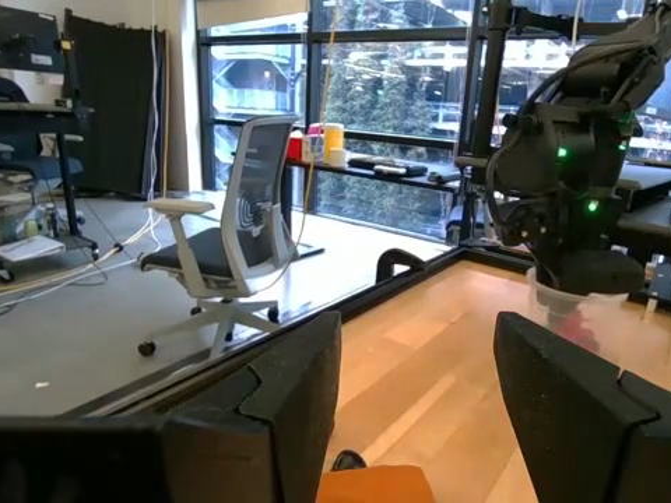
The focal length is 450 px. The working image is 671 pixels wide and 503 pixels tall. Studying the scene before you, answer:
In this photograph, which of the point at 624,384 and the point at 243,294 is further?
the point at 243,294

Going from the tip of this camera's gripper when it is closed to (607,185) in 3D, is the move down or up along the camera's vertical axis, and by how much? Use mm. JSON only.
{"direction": "up", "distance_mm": 84}

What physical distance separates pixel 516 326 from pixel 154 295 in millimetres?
2720

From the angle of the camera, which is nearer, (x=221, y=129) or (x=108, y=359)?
(x=108, y=359)

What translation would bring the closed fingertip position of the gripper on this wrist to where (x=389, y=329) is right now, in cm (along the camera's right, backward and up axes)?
(4.3, -42.3, -7.1)

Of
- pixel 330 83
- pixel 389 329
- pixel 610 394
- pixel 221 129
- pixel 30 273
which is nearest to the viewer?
pixel 610 394

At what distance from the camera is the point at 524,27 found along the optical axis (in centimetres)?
107.2

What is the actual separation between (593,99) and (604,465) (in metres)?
0.45

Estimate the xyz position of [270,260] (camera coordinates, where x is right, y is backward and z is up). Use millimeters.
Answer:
(-260, -1887, -38)

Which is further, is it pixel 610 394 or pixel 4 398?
pixel 4 398

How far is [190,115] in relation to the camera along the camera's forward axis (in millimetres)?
4388

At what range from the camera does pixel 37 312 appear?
236.1 centimetres

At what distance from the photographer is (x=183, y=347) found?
207.5cm

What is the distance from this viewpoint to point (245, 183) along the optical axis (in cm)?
168.5

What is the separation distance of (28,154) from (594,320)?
380.0 centimetres

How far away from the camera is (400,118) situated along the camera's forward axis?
3.50m

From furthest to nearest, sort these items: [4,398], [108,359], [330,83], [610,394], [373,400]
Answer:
[330,83] > [108,359] > [4,398] > [373,400] > [610,394]

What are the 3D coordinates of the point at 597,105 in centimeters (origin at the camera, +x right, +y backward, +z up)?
(24.8, -40.6, 13.9)

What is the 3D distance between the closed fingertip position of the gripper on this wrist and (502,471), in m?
0.27

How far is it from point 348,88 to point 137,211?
2.10 metres

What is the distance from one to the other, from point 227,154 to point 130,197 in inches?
37.78

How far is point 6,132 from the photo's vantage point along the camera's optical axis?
2.74 metres

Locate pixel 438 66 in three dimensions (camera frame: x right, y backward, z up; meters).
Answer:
(0.758, -3.268, 1.361)

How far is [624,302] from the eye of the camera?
62.7 cm

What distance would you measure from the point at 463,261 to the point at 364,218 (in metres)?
3.05

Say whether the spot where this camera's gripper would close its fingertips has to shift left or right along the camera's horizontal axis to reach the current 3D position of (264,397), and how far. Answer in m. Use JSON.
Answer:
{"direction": "left", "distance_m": 0.031}

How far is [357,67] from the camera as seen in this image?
11.925ft
